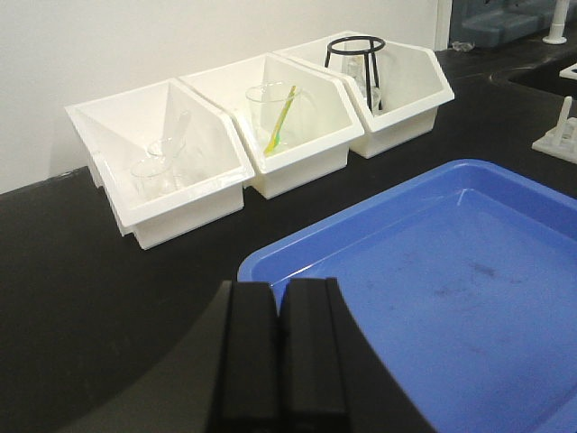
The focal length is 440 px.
Query: Estimate the camera's range to the blue tray at x=505, y=271. No need to be exact.
Result: 43cm
Query: Estimate the camera's range to the spot at pixel x=265, y=200. No need to be exact.
Result: 57cm
Query: Estimate the camera's range to the spot at pixel x=387, y=95. No need to be exact.
Result: 73cm
Query: Estimate the camera's range to the spot at pixel x=391, y=124. No need to be exact.
Result: 59cm
Query: Estimate the camera's range to the spot at pixel x=393, y=155. No need to be exact.
Result: 63cm
